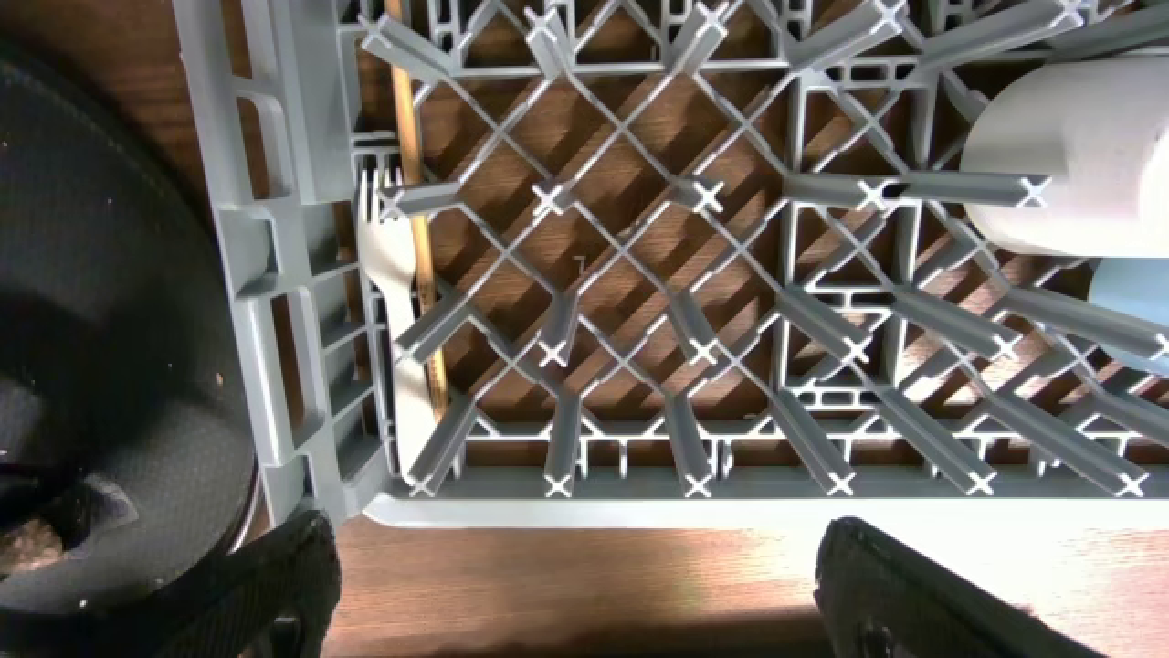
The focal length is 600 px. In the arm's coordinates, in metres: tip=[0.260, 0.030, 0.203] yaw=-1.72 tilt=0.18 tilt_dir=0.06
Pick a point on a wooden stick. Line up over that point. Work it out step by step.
Wooden stick: at (404, 90)
Spot straight below the gripper: (597, 293)
Error right in the picture ≈ -0.085 m
Error up in the picture ≈ 0.093 m
Picture right, in the arm's axes = (cos(yaw), sin(yaw)) = (cos(-1.72), sin(-1.72)) = (-0.149, -0.989)
Picture up, in the arm's axes = (-sin(yaw), cos(yaw)) = (0.989, -0.149)
Move = error right × picture right + error up × picture up = -0.085 × (-0.149, -0.989) + 0.093 × (0.989, -0.149) = (0.105, 0.070) m
Goal = tip + move = (0.260, 0.030) + (0.105, 0.070) = (0.365, 0.100) m
Length of the move = √(0.105² + 0.070²) = 0.126 m
Lined up already (within 0.02 m)? 0.126 ≥ 0.02, so no
